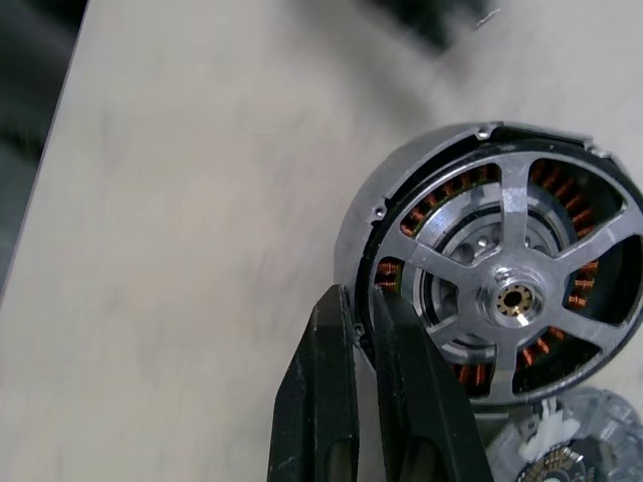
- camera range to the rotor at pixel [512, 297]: 9.5cm
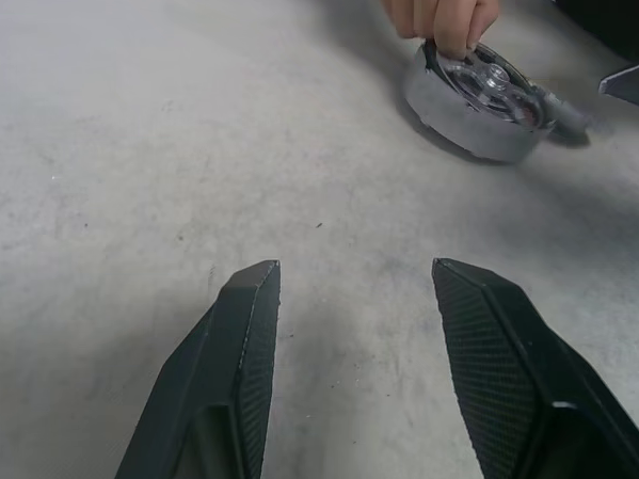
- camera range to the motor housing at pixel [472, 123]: 20.7cm
